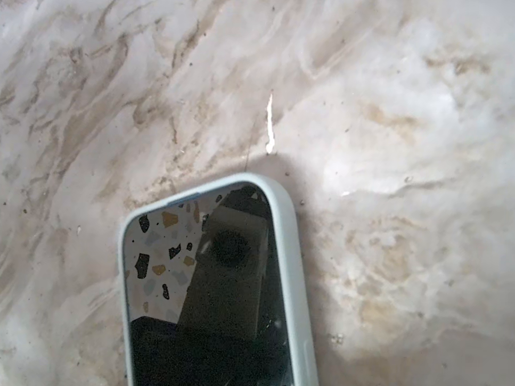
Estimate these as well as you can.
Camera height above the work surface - 9.7cm
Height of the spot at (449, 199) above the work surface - 0.0cm
